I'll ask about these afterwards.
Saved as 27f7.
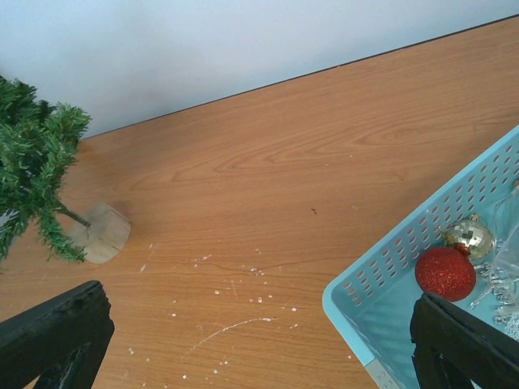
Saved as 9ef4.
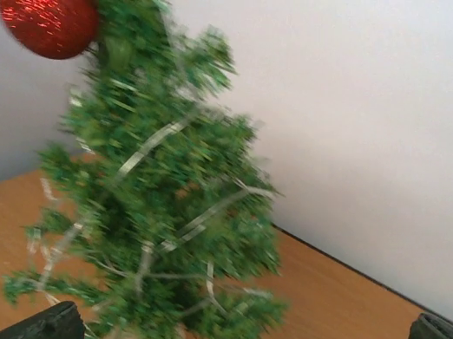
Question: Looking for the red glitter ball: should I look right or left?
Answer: Left

